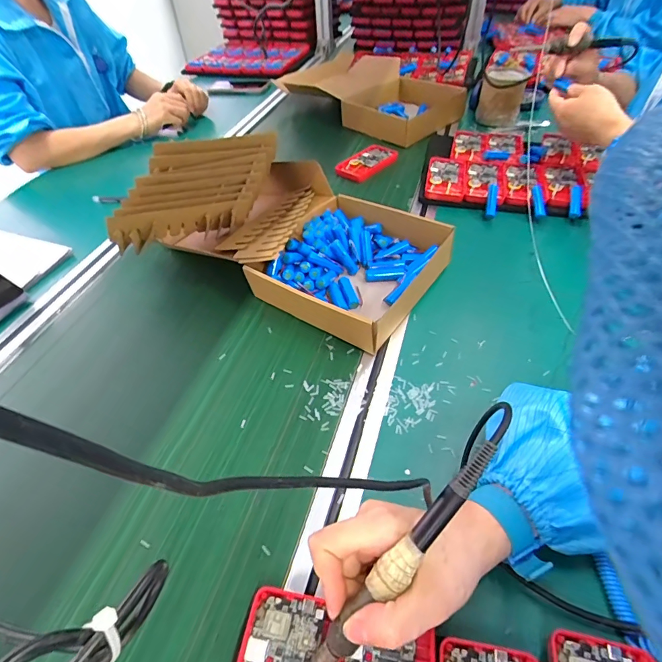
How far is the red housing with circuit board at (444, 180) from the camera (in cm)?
68.8
